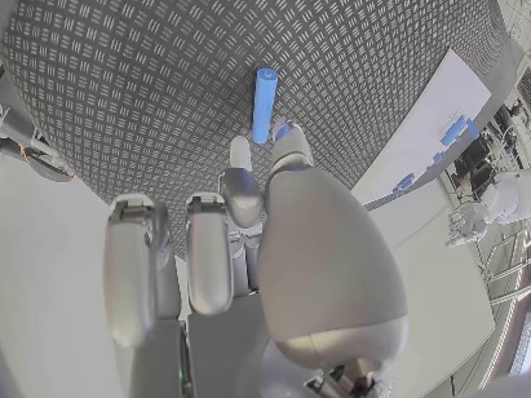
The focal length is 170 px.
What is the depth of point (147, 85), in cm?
8.7
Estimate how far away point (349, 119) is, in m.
0.180
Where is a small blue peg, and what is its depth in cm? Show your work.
Position in the image: (266, 105)
Endpoints: (260, 144), (268, 68)
Span in pixels = sqrt((268 - 260)^2 + (144 - 68)^2) = 76 px
Real span: about 5.2 cm
Distance = focal length * real span / span in pixels = 170 * 5.2 / 76 = 11.6 cm
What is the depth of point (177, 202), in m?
0.186
